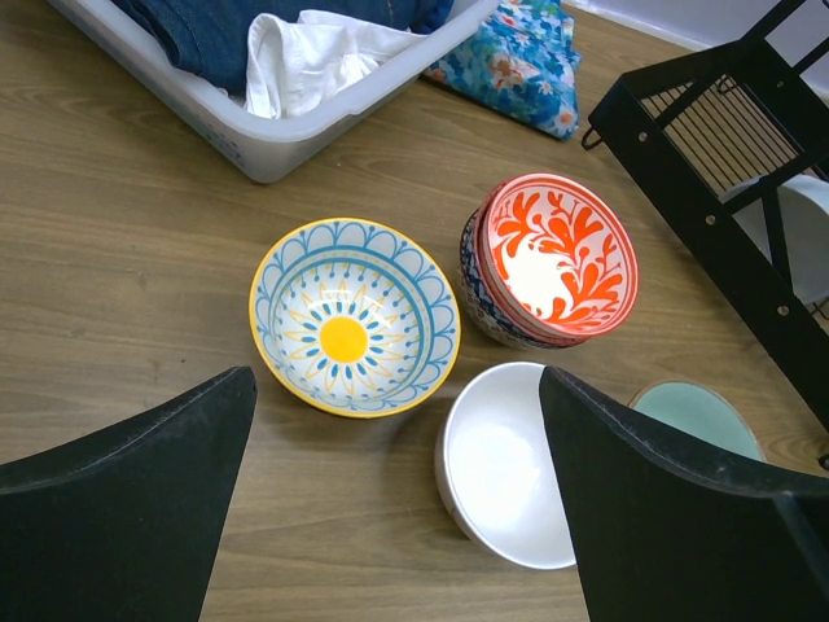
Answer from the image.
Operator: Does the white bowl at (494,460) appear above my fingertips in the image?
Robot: no
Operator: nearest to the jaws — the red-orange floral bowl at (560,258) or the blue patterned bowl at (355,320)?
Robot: the blue patterned bowl
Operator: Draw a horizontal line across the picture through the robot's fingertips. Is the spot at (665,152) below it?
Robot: no
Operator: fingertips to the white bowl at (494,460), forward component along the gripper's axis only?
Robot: approx. 60 mm
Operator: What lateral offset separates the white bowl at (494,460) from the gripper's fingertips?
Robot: 57 mm right
